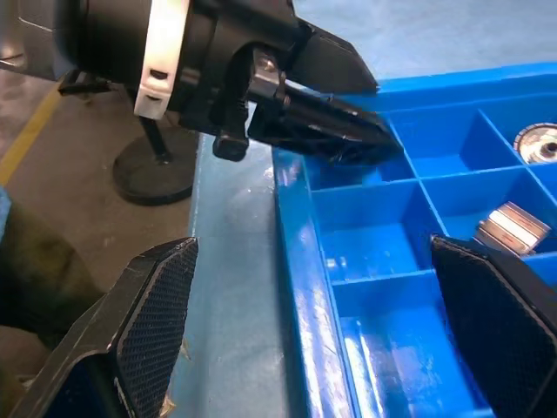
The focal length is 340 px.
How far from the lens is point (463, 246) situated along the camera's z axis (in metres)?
0.085

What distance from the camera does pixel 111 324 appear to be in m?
0.062

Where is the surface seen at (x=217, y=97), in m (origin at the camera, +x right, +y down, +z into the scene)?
(-0.021, -0.042, 0.130)

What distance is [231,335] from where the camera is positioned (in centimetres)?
17.1

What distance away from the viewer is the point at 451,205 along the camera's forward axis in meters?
0.186

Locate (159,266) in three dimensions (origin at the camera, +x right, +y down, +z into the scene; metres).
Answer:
(-0.025, 0.013, 0.076)

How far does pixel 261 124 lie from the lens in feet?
0.448

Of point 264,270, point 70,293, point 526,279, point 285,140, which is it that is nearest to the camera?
point 526,279

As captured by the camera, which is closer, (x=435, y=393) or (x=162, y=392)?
(x=162, y=392)

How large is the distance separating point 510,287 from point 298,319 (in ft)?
0.236

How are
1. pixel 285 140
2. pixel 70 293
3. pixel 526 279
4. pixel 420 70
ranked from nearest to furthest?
pixel 526 279 < pixel 285 140 < pixel 420 70 < pixel 70 293

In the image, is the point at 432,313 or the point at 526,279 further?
the point at 432,313

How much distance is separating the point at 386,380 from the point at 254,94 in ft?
0.437

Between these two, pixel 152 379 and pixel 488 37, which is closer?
pixel 152 379

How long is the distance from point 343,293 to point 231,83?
0.095 m

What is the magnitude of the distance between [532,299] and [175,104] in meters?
0.122

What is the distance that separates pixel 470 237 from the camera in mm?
191

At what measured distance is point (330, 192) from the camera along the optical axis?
170 mm

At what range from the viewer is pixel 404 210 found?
0.187 m

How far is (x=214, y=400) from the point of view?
0.154 metres

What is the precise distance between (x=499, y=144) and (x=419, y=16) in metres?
0.251

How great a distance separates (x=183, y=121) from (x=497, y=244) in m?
0.154

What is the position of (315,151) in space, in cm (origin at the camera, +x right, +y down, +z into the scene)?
(1.9, -2.6, 15.5)
